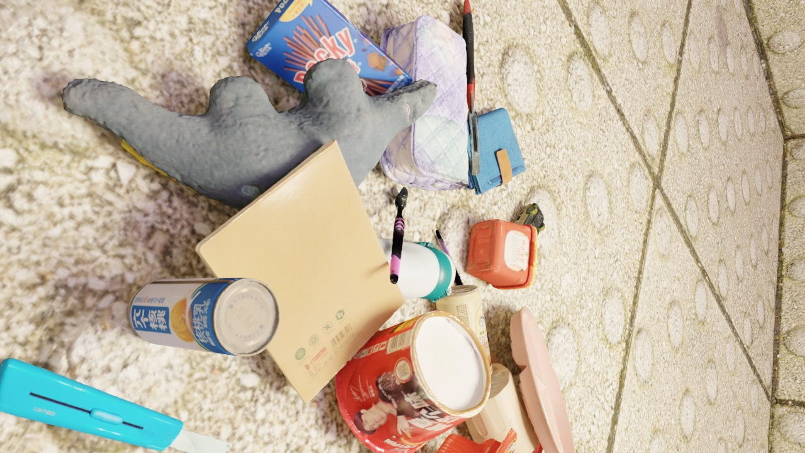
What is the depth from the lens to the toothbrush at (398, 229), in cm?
62.4
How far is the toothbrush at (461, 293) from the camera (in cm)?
77.8
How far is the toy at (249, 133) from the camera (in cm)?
52.8
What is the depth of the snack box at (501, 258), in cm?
80.0
